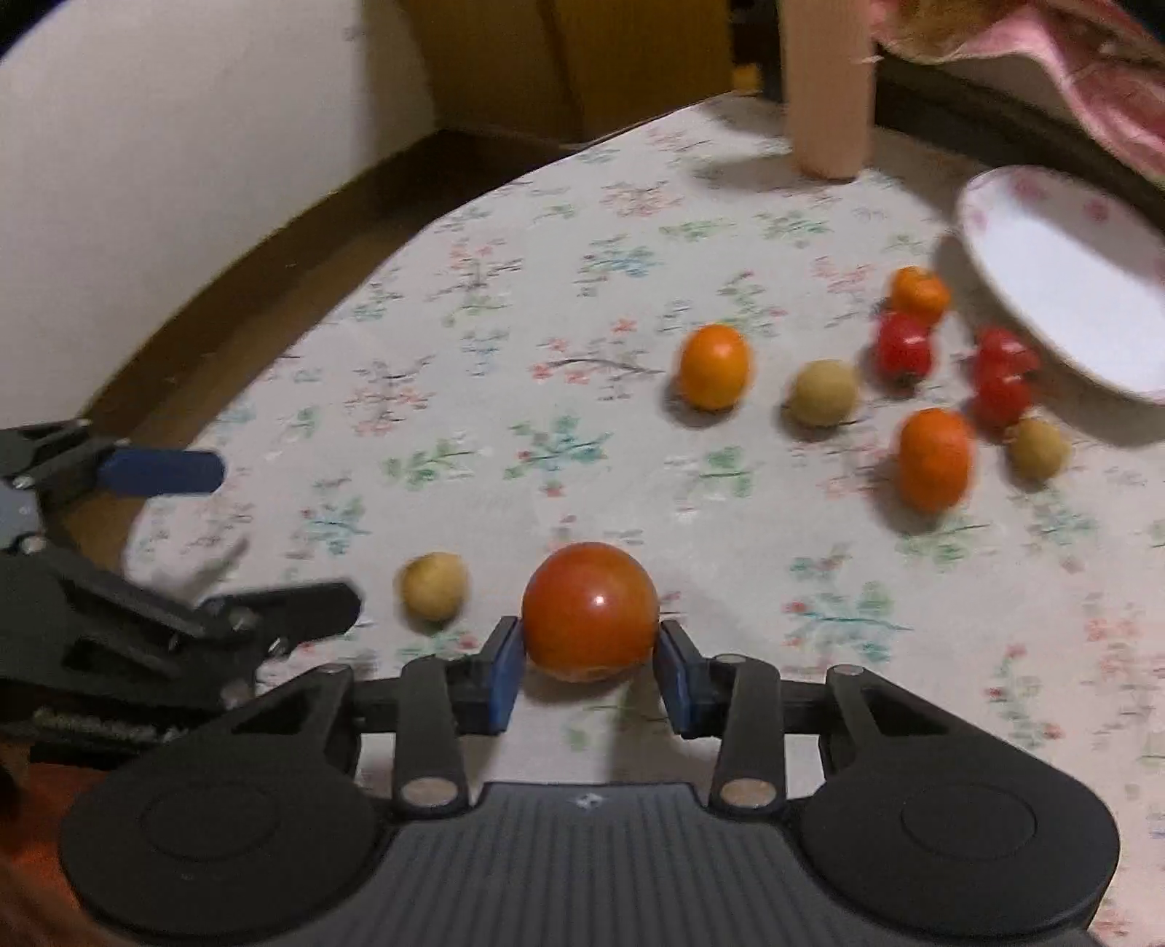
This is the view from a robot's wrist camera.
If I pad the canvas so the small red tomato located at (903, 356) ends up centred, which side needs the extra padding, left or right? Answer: right
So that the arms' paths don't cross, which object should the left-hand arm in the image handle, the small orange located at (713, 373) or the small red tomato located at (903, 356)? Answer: the small orange
